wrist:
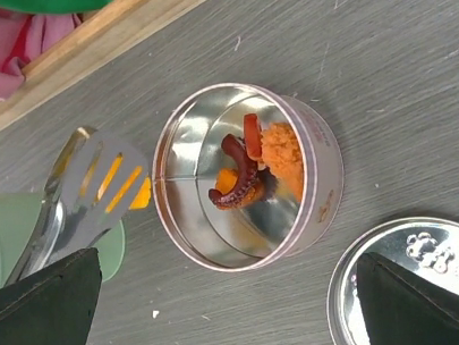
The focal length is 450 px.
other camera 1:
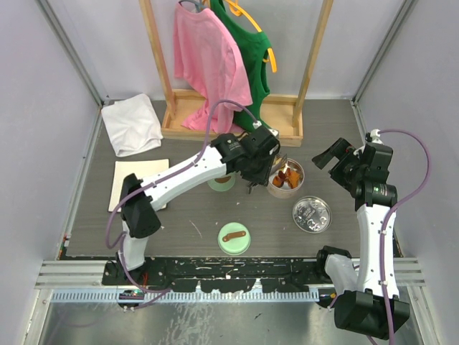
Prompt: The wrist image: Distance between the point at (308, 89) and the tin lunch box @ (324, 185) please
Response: ~3.4 inches

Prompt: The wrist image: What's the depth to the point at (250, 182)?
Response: ~13.8 inches

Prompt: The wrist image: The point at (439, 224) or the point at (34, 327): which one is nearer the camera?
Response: The point at (34, 327)

